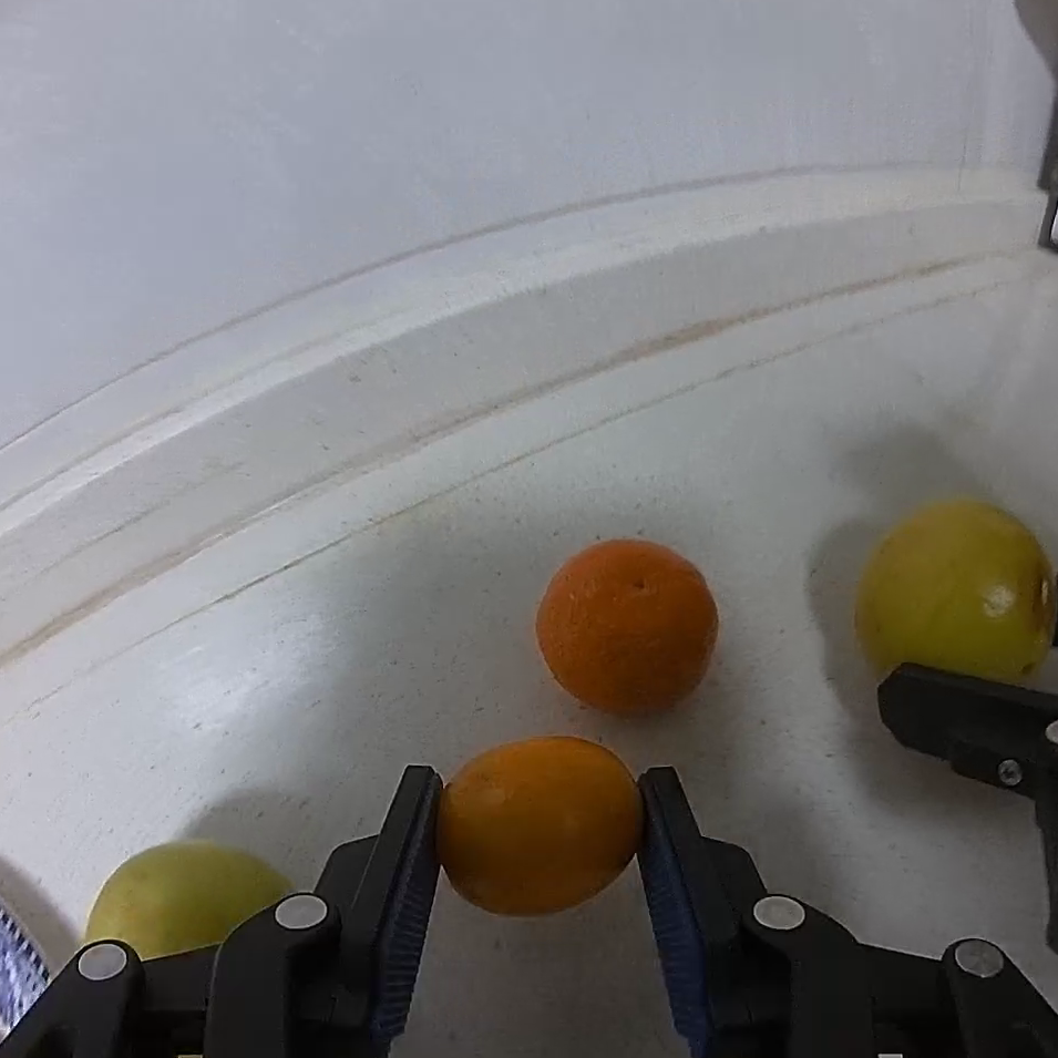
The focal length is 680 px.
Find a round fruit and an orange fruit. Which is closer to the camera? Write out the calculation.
Round fruit: pixel (543, 818), depth ≈ 10.0 cm
Orange fruit: pixel (629, 617), depth ≈ 13.9 cm
Compare the depths: 10.0 < 13.9
Closer: round fruit
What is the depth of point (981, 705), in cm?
10.6
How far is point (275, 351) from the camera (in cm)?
19.0
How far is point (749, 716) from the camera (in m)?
0.158
